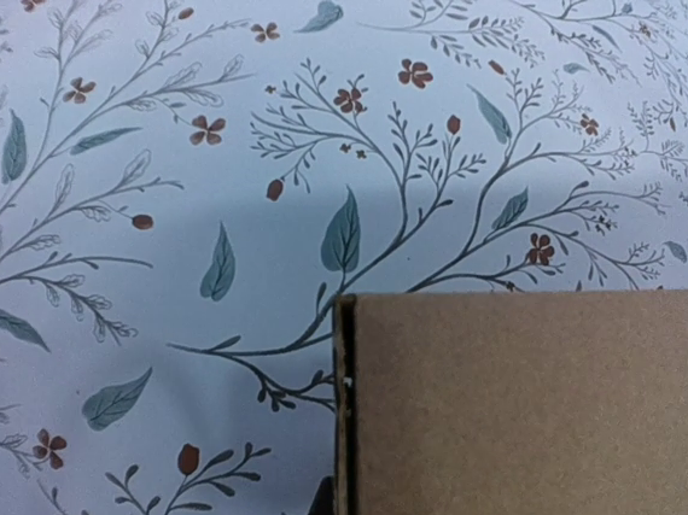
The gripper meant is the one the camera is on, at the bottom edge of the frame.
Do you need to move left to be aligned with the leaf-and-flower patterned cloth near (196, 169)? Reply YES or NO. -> YES
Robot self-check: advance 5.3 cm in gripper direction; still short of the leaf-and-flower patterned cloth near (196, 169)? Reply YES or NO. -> YES
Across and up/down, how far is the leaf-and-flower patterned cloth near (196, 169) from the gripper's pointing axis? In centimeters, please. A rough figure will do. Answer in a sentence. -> The sideways and vertical offset from the gripper's axis to the leaf-and-flower patterned cloth near (196, 169) is 6 cm left and 7 cm up.
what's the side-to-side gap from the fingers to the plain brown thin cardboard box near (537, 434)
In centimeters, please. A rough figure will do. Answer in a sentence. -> The arm's lateral step to align the jaws with the plain brown thin cardboard box near (537, 434) is 3 cm right.
